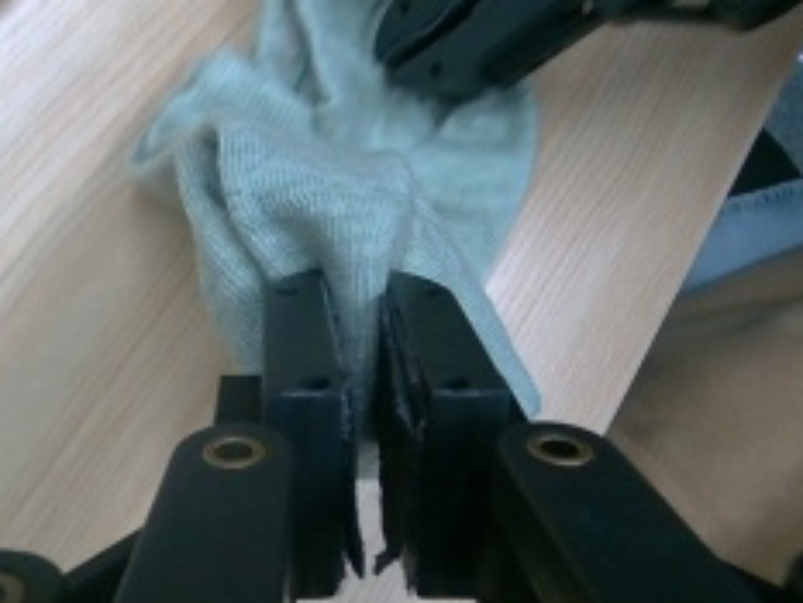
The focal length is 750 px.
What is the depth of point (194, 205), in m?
0.13
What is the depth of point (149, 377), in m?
0.16
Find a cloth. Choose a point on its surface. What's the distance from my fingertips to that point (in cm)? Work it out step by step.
Where the fingertips would meet: at (363, 398), depth ≈ 11.4 cm
Cloth: at (353, 180), depth ≈ 11.0 cm
Forward = object depth - fingertip depth = 11.0 - 11.4 = -0.4 cm
Right of the fingertips ≈ -0.2 cm
Down from the fingertips ≈ -3.2 cm
Total distance = √(forward² + right² + down²) = √((-0.4)² + (-0.2)² + (-3.2)²) = 3.2 cm
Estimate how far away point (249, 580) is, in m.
0.06
